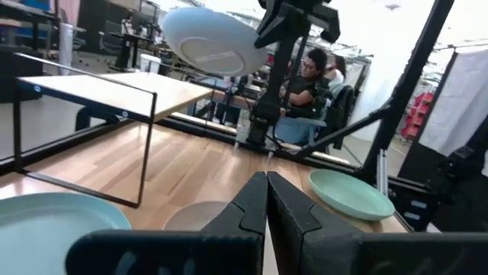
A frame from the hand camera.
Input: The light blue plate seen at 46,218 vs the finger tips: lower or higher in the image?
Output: lower
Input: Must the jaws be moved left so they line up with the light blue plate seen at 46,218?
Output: yes
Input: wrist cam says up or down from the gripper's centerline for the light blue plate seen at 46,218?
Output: down
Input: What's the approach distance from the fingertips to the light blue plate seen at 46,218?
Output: around 162 mm
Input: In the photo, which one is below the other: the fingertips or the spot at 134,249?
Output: the spot at 134,249
